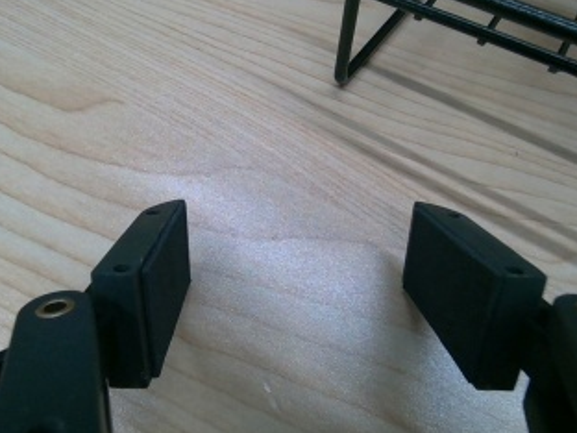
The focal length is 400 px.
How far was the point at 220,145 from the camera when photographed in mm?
127

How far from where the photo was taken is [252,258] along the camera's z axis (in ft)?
0.36

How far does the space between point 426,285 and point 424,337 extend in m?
0.02

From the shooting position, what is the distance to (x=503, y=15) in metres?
0.10

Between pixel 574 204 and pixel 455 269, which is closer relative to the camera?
pixel 455 269

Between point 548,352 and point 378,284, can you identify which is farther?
point 378,284

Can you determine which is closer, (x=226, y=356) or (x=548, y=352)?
(x=548, y=352)

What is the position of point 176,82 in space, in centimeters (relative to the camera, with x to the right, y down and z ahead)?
(-4.0, -4.7, 14.0)

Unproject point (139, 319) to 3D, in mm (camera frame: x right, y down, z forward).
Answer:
(-25, 17, 66)

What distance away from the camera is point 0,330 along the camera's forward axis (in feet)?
0.31

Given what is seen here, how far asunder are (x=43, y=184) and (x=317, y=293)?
0.288 feet

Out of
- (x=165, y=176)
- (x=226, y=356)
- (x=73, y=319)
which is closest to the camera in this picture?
(x=73, y=319)

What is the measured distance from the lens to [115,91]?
0.14 meters

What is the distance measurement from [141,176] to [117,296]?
0.208 ft

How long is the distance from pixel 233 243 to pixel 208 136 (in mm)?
40

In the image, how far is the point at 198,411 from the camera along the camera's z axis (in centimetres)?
9.0

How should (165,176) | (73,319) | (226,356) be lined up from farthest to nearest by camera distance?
(165,176) > (226,356) > (73,319)

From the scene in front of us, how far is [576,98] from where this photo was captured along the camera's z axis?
5.75 inches

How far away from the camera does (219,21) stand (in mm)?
158

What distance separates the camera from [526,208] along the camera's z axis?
122 mm

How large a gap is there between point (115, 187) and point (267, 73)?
0.07 metres

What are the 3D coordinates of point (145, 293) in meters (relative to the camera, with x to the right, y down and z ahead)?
(-0.024, 0.013, 0.066)
